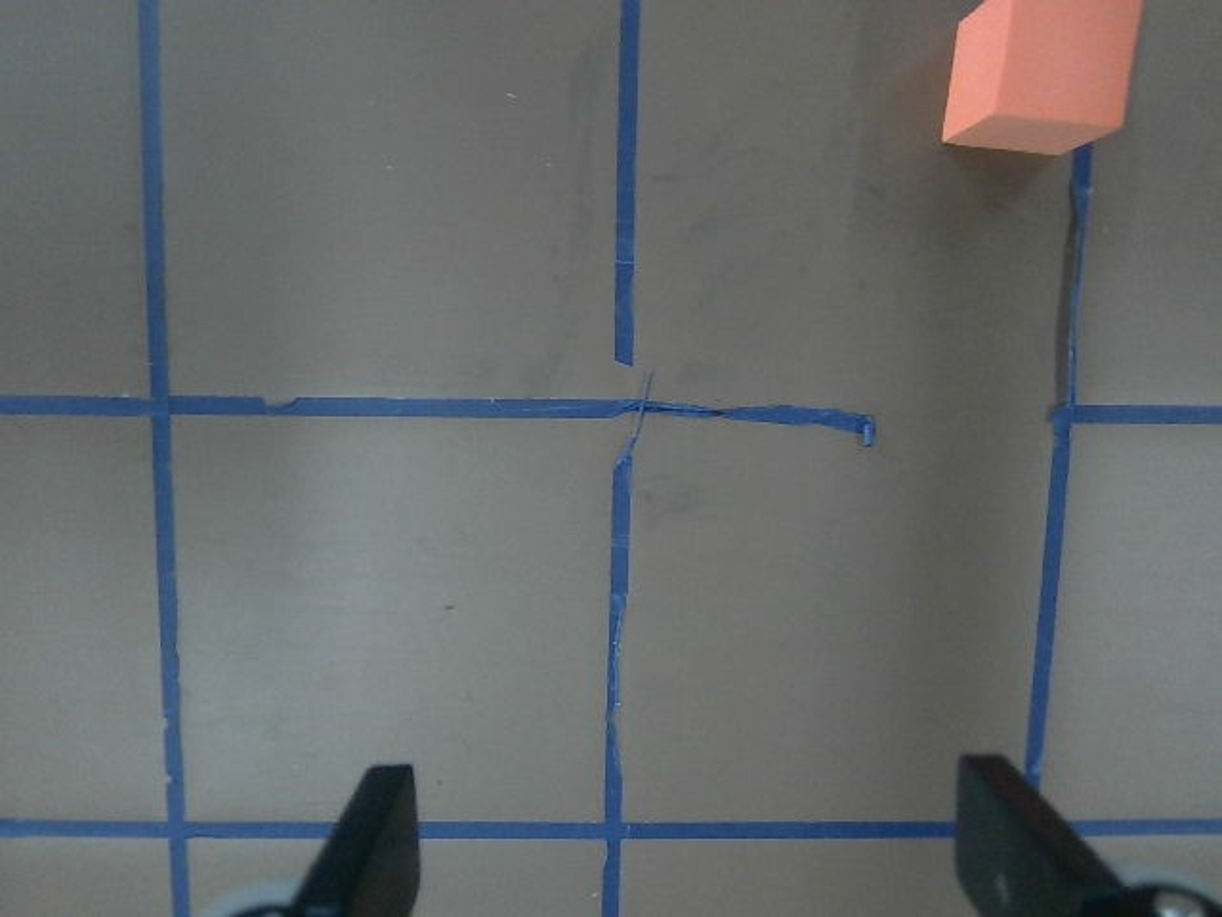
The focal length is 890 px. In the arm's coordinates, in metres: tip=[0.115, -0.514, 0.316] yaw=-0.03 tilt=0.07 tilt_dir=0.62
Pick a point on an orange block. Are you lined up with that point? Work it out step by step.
Orange block: pixel (1041, 71)
Going straight down, the gripper lands at: (612, 531)
Error right in the picture ≈ 0.194 m
Error up in the picture ≈ 0.213 m
Picture right, in the arm's axes = (cos(yaw), sin(yaw)) = (cos(-0.03), sin(-0.03)) = (1.000, -0.030)
Picture up, in the arm's axes = (-sin(yaw), cos(yaw)) = (0.030, 1.000)
Move = error right · picture right + error up · picture up = 0.194 · (1.000, -0.030) + 0.213 · (0.030, 1.000) = (0.200, 0.207) m
Goal = tip + move = (0.115, -0.514) + (0.200, 0.207) = (0.315, -0.307) m
Length of the move = √(0.200² + 0.207²) = 0.288 m
Lined up (within 0.02 m)? 0.288 ≥ 0.02, so no
